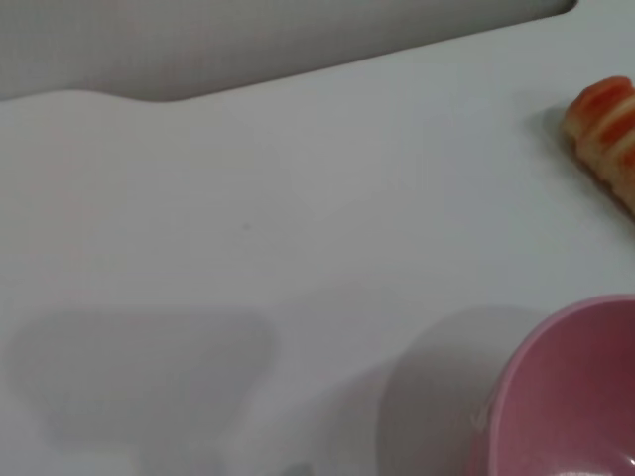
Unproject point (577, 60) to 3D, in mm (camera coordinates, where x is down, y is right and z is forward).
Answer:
(-124, 184, 420)

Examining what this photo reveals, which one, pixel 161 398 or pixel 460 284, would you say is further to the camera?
pixel 460 284

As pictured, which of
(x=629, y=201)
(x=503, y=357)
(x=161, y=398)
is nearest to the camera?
(x=161, y=398)

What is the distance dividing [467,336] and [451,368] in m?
0.019

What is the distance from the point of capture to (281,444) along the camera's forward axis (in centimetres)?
24.3

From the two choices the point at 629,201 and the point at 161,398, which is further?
the point at 629,201

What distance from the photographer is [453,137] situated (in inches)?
14.06

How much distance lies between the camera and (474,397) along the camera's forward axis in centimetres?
27.1

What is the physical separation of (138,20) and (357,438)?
0.226 m

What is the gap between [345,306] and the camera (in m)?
0.282

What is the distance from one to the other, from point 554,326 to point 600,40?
0.311 m

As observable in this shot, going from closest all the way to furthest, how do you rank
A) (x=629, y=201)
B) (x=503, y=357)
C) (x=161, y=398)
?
(x=161, y=398)
(x=503, y=357)
(x=629, y=201)

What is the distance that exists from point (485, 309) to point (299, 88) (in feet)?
0.539

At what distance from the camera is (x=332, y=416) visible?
253 millimetres

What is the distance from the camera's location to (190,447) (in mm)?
236

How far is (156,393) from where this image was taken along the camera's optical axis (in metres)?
0.244

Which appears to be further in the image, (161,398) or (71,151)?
(71,151)

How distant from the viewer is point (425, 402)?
0.869 ft

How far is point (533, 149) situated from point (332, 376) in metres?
0.196

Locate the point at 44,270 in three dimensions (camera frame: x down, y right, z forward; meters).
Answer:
(0.013, -0.115, 0.263)

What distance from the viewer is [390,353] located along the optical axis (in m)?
0.274

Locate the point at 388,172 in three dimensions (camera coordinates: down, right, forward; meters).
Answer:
(-0.038, 0.043, 0.333)

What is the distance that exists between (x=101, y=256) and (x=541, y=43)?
32.8 cm
